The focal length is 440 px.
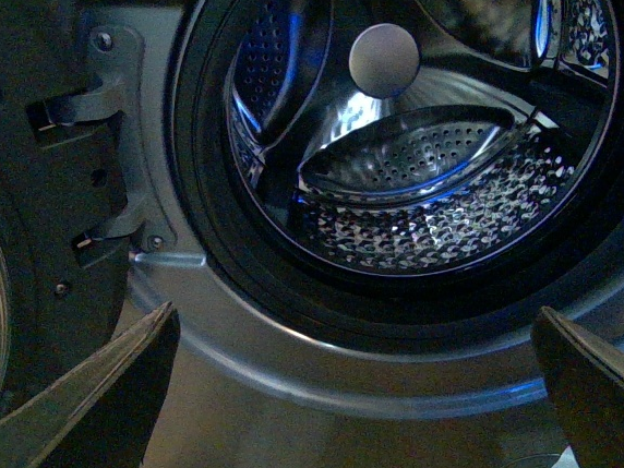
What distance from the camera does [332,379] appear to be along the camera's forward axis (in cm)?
40.6

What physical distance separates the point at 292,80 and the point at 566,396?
2.229 ft

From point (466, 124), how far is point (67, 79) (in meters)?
0.64

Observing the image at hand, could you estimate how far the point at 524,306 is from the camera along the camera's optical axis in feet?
1.23

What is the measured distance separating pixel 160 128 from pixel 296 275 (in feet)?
0.57

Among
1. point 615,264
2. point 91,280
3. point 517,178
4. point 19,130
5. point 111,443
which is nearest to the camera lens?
point 111,443

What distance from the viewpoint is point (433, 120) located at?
735 mm

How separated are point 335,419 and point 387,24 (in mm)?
551

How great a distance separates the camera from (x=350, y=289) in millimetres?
428

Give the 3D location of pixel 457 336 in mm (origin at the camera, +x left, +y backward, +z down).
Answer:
(-132, -394, 93)

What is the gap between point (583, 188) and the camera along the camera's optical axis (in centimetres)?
38.0

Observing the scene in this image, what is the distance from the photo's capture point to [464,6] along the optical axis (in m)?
0.64

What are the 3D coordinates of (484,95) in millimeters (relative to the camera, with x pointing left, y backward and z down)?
(-284, -714, -228)

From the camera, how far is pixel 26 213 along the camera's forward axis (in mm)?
226

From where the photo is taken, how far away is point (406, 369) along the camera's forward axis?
0.40 metres

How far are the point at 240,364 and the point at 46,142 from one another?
24.6cm

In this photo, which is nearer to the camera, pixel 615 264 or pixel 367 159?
pixel 615 264

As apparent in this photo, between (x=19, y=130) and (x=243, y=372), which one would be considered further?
(x=243, y=372)

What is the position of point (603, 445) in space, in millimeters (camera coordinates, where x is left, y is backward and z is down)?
(-52, -76, 38)

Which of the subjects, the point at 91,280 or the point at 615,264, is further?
the point at 615,264

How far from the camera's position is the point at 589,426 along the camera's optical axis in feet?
0.26

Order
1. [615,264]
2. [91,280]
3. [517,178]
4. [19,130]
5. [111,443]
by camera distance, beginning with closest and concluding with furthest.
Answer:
[111,443] < [19,130] < [91,280] < [615,264] < [517,178]

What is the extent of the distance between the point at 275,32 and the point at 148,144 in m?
0.45
